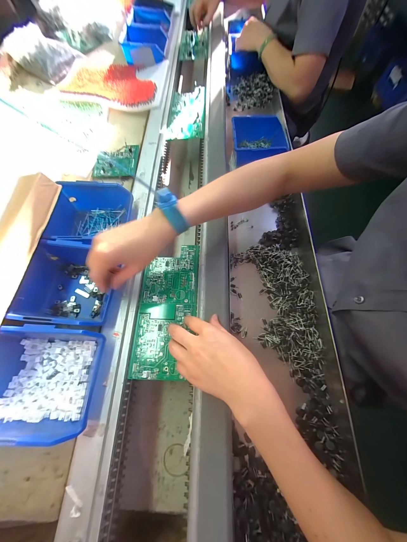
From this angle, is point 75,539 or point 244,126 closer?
point 75,539

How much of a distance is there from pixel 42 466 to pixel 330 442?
14.93 inches

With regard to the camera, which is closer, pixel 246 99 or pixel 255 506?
pixel 255 506

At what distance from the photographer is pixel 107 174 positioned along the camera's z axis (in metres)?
0.429

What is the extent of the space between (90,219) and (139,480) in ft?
1.516

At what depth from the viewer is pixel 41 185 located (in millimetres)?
300

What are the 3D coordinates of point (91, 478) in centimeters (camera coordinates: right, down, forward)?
(-13.3, 24.6, 22.8)

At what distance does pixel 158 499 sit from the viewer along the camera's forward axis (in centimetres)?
30.0

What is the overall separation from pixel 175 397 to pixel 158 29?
1.070 meters

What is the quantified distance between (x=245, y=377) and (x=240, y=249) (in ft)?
1.155

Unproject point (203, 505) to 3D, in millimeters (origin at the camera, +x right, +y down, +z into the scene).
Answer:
(0, 268, 220)

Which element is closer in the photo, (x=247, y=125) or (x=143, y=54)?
(x=247, y=125)

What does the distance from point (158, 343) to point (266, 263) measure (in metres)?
0.243

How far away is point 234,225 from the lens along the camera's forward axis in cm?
42.3

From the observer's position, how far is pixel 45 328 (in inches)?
9.76

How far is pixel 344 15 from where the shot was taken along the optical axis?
42.8cm

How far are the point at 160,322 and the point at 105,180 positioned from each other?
34.9 cm

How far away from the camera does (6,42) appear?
1.848 feet

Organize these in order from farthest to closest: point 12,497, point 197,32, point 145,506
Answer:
1. point 197,32
2. point 145,506
3. point 12,497

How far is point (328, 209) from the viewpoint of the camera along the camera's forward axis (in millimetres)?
403

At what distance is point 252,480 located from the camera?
255mm

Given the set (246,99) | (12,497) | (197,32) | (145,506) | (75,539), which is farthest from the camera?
(197,32)

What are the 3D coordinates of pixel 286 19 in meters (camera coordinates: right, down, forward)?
(0.203, -0.619, 0.475)
